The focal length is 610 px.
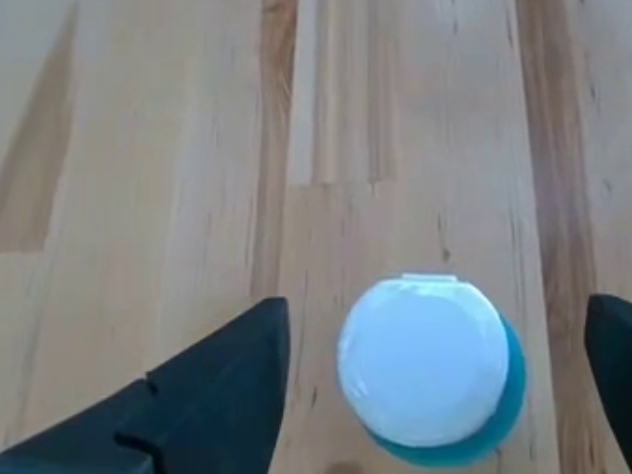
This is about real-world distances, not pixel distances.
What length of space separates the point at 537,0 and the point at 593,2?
0.069 ft

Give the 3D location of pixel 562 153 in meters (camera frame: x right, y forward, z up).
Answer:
(0.085, 0.199, 0.029)

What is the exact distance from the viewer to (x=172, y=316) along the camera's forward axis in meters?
0.218

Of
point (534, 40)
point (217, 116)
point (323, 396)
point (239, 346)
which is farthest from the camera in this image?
point (217, 116)

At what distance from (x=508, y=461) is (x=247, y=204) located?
12.4 cm

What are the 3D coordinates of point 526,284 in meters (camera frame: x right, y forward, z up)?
(0.068, 0.188, -0.015)

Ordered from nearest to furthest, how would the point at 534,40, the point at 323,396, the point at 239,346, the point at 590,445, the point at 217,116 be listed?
the point at 239,346 < the point at 590,445 < the point at 323,396 < the point at 534,40 < the point at 217,116

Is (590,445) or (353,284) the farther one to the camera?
(353,284)

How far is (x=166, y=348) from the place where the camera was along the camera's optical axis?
21.5 centimetres

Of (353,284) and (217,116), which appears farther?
(217,116)

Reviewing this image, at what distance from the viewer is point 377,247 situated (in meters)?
0.206

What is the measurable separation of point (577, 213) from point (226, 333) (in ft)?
0.470

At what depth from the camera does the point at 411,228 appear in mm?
205

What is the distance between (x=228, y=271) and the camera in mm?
218

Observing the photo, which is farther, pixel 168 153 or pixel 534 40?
pixel 168 153

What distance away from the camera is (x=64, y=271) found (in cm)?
23.7

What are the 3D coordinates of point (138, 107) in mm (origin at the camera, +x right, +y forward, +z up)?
(-71, 255, 53)

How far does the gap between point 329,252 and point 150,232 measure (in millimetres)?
70

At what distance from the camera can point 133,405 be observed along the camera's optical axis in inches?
2.71

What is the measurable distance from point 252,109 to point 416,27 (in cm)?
7.2

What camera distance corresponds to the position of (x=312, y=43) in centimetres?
24.3

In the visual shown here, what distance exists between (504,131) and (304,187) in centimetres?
7.5

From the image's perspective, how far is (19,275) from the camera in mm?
241
